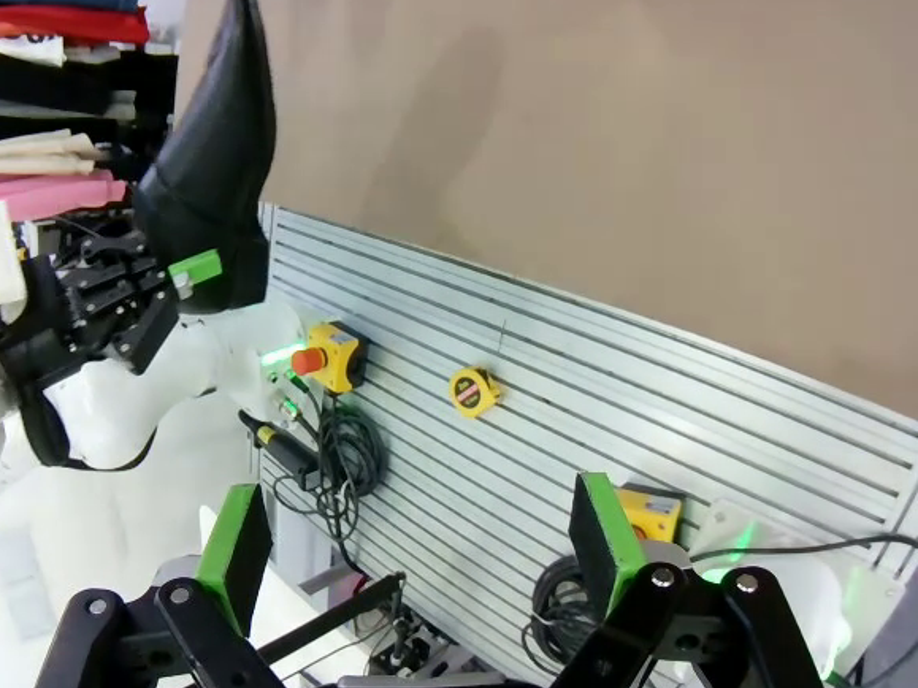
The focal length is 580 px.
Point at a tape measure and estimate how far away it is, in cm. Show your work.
Location: (476, 393)
Edge pixels: (460, 371), (485, 410)
Size in the image = sqrt((485 - 460)^2 + (410 - 371)^2) = 46 px
True size ≈ 5.6 cm
Distance = focal length * true size / size in the image = 580 * 5.6 / 46 = 70.6 cm
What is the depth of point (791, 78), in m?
0.297
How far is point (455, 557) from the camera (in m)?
0.779
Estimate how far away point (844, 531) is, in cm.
41.4
